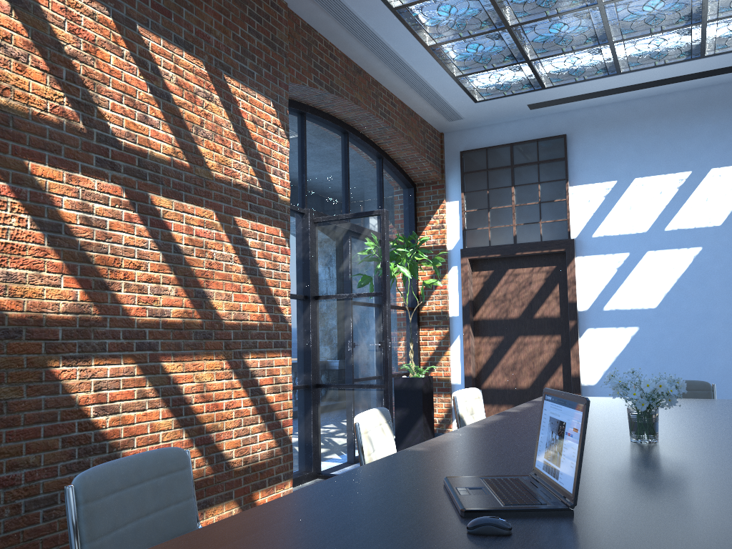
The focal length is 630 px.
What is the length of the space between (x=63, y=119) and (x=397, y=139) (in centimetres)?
457

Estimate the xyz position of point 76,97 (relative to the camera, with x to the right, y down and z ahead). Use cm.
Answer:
(-150, -105, 327)

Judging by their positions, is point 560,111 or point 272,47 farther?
point 560,111

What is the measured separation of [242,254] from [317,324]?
1.74 m

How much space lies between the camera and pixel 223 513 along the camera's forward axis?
412 cm

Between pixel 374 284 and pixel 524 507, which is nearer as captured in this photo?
pixel 524 507

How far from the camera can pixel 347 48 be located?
5929mm

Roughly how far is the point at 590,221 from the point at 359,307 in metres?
3.30

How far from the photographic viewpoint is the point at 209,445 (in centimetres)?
404

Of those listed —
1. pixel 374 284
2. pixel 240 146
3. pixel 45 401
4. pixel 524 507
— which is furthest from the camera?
pixel 374 284

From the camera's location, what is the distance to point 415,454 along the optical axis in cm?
241

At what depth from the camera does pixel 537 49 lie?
238 inches

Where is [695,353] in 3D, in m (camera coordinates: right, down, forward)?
(3.58, 0.58, 6.89)

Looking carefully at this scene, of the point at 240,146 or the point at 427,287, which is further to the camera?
the point at 427,287

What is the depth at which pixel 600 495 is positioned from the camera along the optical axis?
67.9 inches

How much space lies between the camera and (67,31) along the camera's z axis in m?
3.25

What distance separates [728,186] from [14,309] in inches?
271

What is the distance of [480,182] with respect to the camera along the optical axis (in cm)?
805

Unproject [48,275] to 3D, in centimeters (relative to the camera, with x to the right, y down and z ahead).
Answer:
(-154, -12, 308)

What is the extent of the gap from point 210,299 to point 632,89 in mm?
6225

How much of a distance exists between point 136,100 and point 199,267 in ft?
3.46

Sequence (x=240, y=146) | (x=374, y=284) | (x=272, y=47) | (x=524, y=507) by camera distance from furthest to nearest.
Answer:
(x=374, y=284) → (x=272, y=47) → (x=240, y=146) → (x=524, y=507)

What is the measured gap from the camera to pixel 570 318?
7416 millimetres
